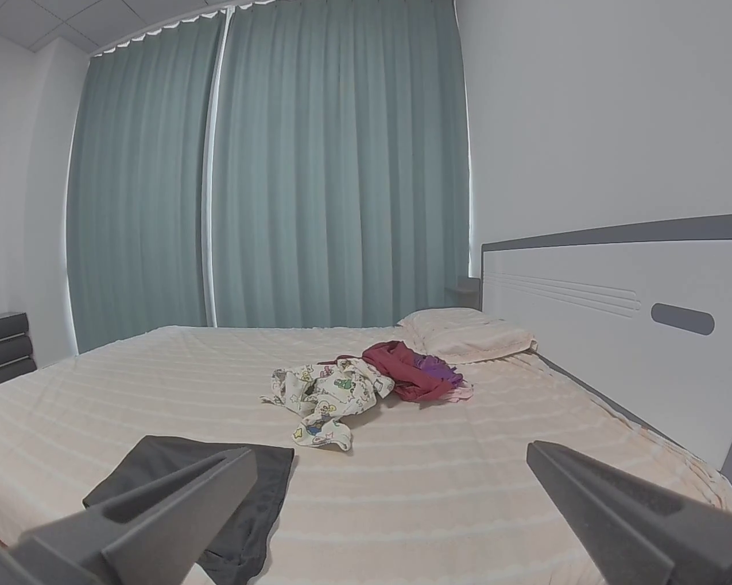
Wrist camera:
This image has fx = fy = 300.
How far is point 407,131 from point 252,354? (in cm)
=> Straight line: 167cm.
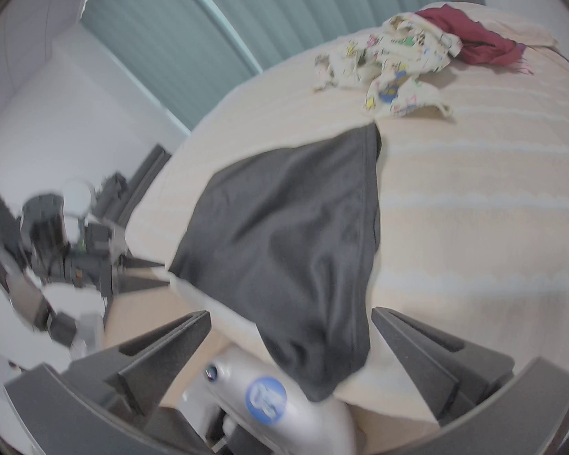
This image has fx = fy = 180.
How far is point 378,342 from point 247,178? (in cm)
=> Straight line: 27cm.
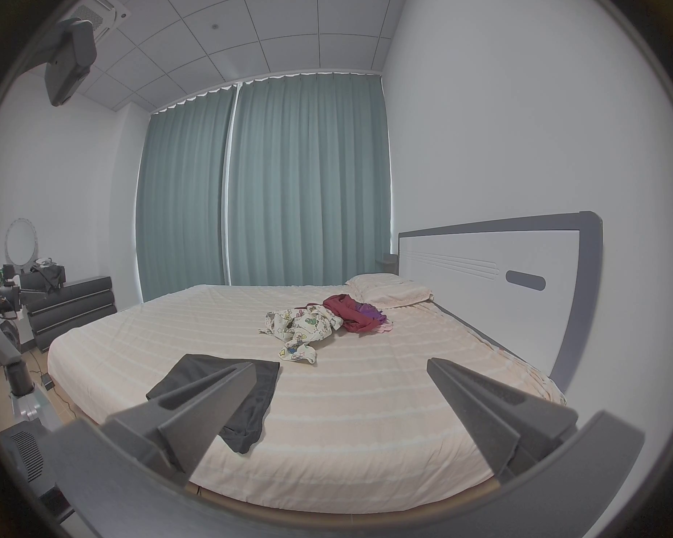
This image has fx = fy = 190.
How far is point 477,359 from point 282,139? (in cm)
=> Straight line: 237cm.
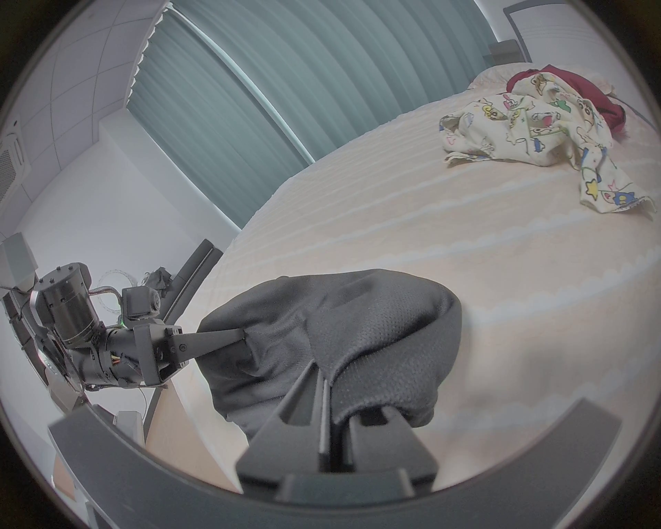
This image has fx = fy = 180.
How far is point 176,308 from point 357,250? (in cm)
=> Straight line: 222cm.
